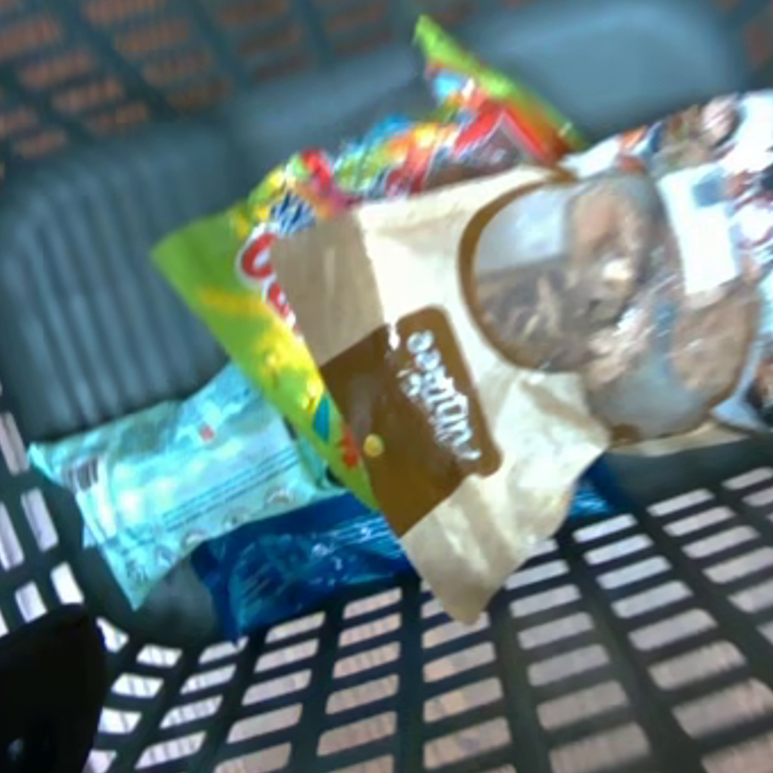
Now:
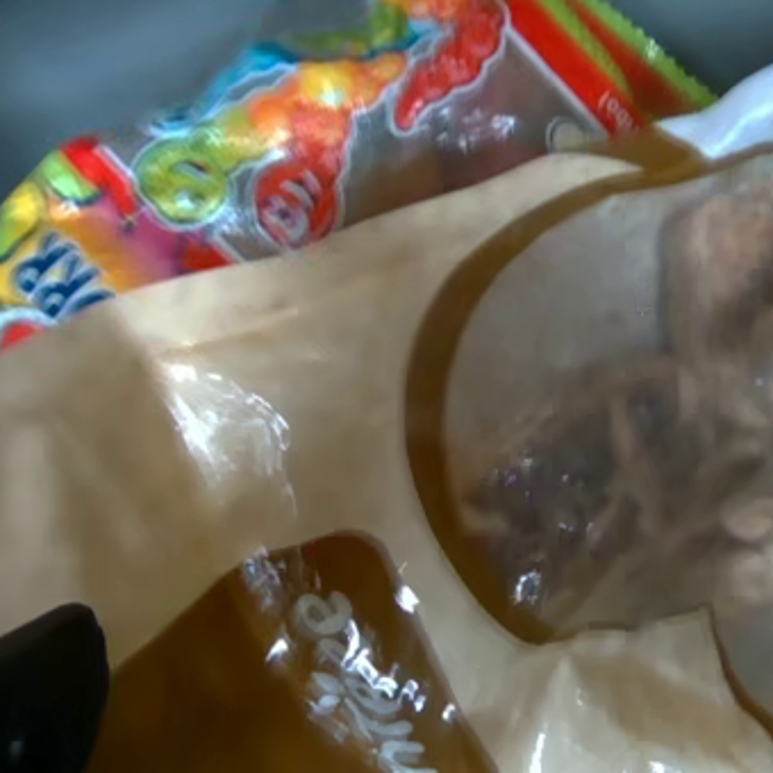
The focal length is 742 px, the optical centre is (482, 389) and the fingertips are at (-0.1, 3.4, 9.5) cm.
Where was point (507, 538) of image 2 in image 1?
[494, 322]
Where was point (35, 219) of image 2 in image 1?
[281, 184]
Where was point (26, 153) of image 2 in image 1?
[255, 159]
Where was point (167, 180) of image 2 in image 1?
[348, 170]
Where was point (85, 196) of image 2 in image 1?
[307, 175]
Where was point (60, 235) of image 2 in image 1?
[294, 191]
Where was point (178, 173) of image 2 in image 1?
[353, 168]
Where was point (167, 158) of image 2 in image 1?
[350, 160]
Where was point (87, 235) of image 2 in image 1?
[307, 192]
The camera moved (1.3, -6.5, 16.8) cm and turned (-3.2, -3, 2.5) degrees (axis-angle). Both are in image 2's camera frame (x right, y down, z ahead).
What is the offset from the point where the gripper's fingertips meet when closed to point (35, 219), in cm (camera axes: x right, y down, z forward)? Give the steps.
In image 1: (281, 184)
Lens distortion: small
With the camera's turn undone = (281, 184) rotated by (3.2, 3, -2.5) degrees = (310, 150)
Shift in x = 310 - 35 = 275 px
Pixels from centre = 310 - 482 = -172 px
Depth = (focal length · move right - pixels from centre · move ahead) / shift = (742 · 1.3 - (-172) · 16.8) / 275 = (964.6 - (-2889.6)) / 275 = 3854.2 / 275 = 14.0 cm
Right of the camera = (x - centre x) · depth / focal length = (35 - 482) · 14.0 / 742 = -8.4 cm
Down from the camera = (y - centre y) · depth / focal length = (219 - 389) · 14.0 / 742 = -3.2 cm
Offset = (right, down, depth) - fingertips = (-8.4, -3.2, 14.0) - (-0.1, 3.4, 9.5) = (-8.3, -6.6, 4.5) cm
Between the fingers? no
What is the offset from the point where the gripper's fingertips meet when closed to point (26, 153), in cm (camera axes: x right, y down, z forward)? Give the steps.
In image 1: (255, 159)
Lens distortion: small
With the camera's turn undone = (255, 159) rotated by (3.2, 3, -2.5) degrees = (282, 126)
Shift in x = 282 - 26 = 256 px
Pixels from centre = 282 - 482 = -200 px
Depth = (focal length · move right - pixels from centre · move ahead) / shift = (742 · 1.3 - (-200) · 16.8) / 256 = (964.6 - (-3360)) / 256 = 4324.6 / 256 = 16.9 cm
Right of the camera = (x - centre x) · depth / focal length = (26 - 482) · 16.9 / 742 = -10.4 cm
Down from the camera = (y - centre y) · depth / focal length = (153 - 389) · 16.9 / 742 = -5.4 cm
Offset = (right, down, depth) - fingertips = (-10.4, -5.4, 16.9) - (-0.1, 3.4, 9.5) = (-10.3, -8.8, 7.4) cm
Between the fingers? no
